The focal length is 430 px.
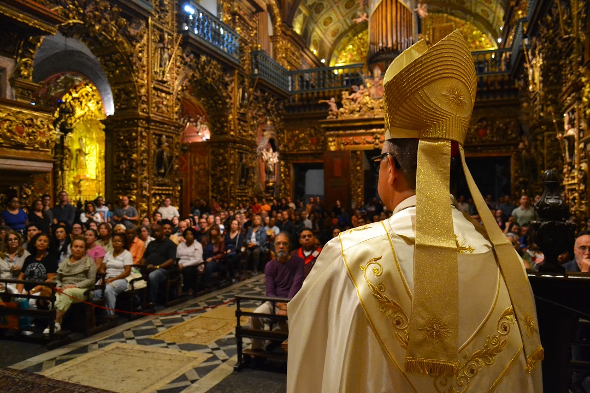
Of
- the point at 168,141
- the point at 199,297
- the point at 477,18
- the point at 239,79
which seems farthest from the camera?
the point at 477,18

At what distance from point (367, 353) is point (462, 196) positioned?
11.9 m

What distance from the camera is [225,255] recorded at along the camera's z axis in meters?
8.55

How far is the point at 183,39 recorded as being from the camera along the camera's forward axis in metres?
11.7

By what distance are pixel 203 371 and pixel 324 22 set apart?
73.8 feet

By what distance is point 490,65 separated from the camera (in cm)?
1752

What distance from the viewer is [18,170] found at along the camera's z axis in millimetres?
6418

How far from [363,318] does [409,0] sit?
19.5 metres

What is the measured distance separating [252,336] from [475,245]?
131 inches

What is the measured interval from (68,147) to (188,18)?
6450mm

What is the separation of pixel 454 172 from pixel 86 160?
613 inches

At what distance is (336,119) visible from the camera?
644 inches

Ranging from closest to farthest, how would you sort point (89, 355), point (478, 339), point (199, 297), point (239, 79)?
1. point (478, 339)
2. point (89, 355)
3. point (199, 297)
4. point (239, 79)

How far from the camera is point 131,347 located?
4.87 metres

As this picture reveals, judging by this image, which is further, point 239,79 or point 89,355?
point 239,79

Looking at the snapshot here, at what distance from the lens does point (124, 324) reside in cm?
580

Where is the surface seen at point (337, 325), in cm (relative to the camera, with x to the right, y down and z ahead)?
(12, 38, 126)

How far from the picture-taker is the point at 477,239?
4.39 feet

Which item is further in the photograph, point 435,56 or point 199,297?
point 199,297

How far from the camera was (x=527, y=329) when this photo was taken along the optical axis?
1.29 metres

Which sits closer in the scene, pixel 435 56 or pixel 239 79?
pixel 435 56

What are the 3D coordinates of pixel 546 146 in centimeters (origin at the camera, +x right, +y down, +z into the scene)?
(558, -111, 959)

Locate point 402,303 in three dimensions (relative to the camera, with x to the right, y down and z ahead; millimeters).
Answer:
(307, 305, 1229)
